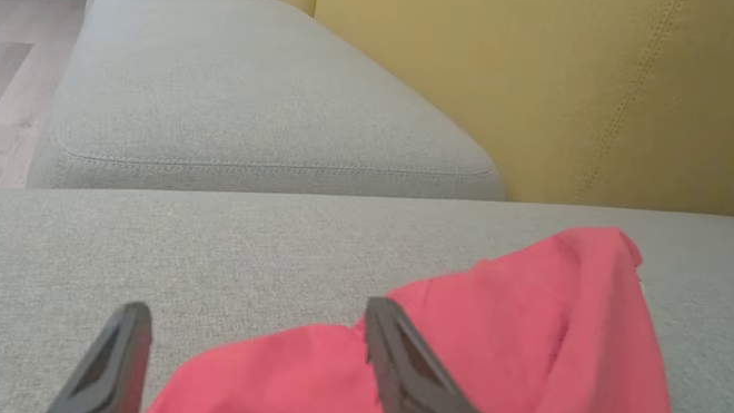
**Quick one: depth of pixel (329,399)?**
around 17 centimeters

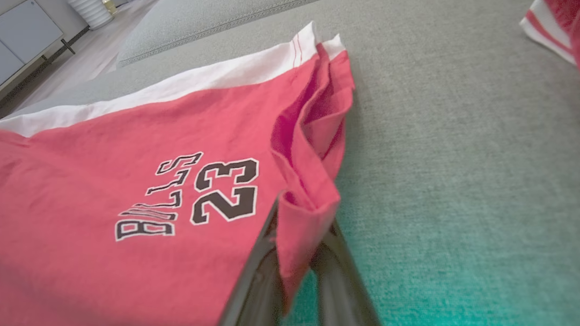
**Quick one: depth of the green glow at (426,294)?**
around 8 centimeters

